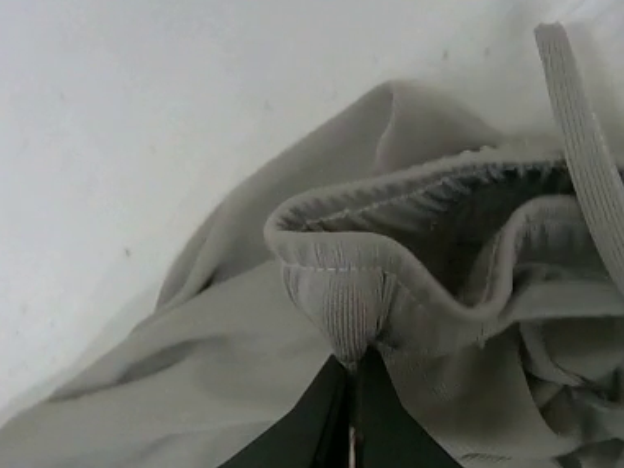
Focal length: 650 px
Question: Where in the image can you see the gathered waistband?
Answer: <344, 295>

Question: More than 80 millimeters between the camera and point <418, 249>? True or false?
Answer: True

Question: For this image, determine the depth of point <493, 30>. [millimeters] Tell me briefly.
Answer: 155 millimeters.

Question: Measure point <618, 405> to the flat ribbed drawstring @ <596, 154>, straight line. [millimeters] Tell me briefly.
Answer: About 63 millimeters.

